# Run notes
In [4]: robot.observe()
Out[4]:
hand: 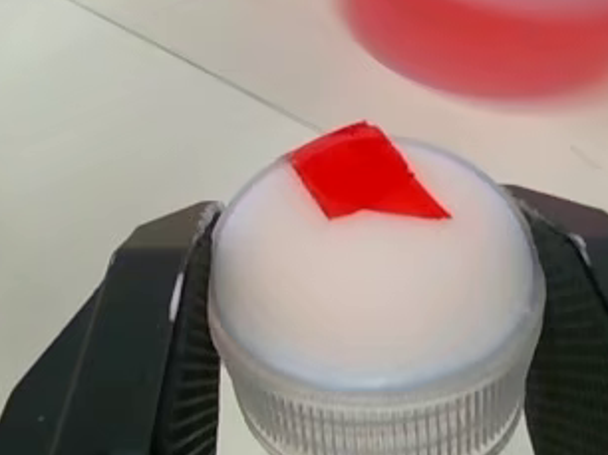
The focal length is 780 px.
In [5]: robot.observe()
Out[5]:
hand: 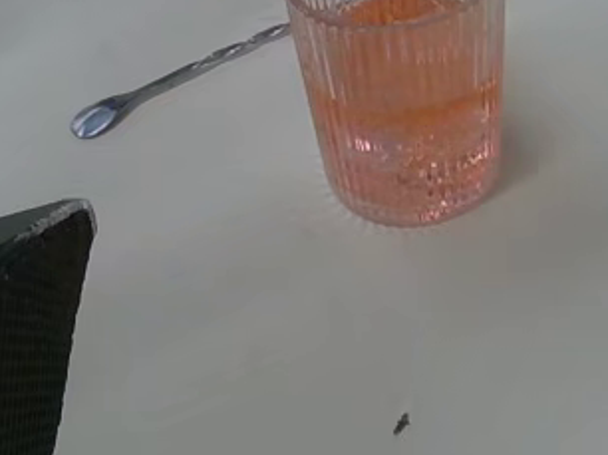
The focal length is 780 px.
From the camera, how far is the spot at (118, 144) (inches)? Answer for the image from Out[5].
13 in
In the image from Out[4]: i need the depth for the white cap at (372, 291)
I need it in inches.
3 in
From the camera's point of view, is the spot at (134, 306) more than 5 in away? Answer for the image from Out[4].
Nope
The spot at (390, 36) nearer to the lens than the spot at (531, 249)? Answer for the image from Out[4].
Nope
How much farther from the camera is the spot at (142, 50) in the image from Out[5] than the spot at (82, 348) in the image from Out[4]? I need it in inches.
12 in
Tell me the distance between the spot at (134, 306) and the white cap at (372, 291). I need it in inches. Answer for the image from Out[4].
1 in
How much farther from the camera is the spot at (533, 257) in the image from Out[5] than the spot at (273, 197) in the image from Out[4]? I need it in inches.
8 in
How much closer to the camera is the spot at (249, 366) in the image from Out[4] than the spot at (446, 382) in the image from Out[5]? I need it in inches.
7 in
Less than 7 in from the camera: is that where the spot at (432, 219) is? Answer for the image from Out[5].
Nope
